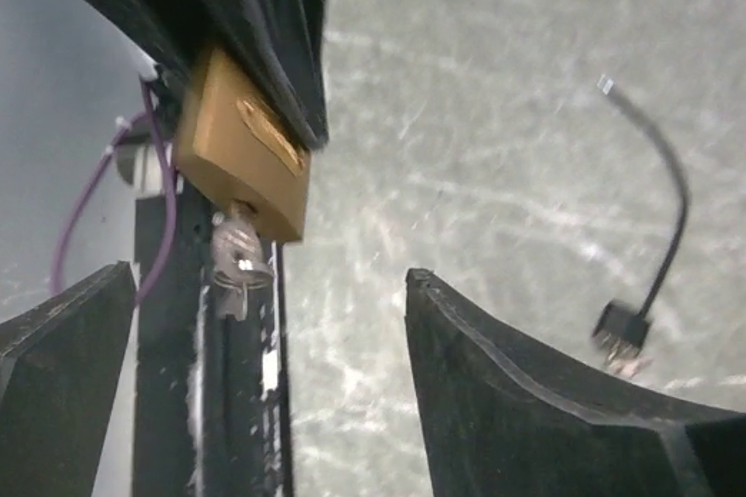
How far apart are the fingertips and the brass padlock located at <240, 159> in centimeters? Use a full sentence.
From the end effector fingertips to the brass padlock located at <240, 159> it is 4.0 cm.

